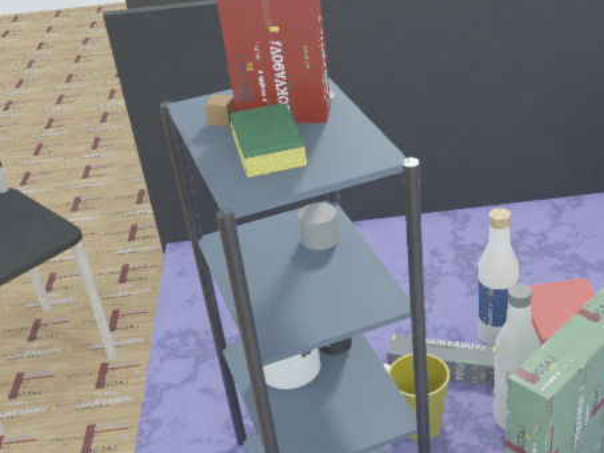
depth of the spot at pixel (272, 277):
96 cm
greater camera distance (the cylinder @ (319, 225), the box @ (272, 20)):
The cylinder
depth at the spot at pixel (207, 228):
167 cm
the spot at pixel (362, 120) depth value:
86 cm
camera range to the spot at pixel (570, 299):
129 cm
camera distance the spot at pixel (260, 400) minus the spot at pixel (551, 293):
-44 cm
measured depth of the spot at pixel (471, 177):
163 cm
